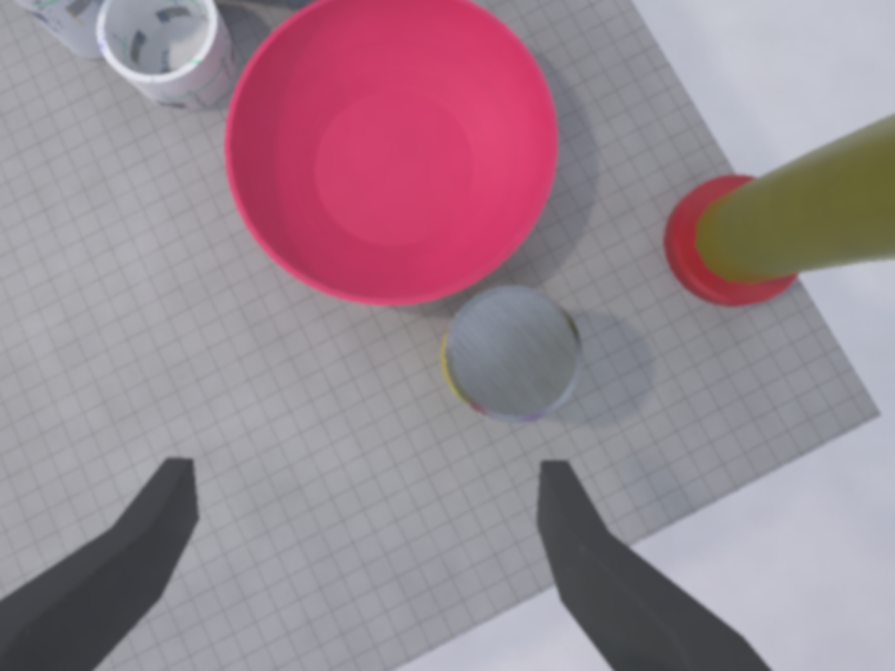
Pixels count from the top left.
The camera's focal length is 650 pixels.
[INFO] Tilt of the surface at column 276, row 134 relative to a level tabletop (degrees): 45
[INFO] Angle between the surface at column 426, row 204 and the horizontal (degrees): 0
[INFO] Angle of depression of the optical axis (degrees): 86
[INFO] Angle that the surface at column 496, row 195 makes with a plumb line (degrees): 50
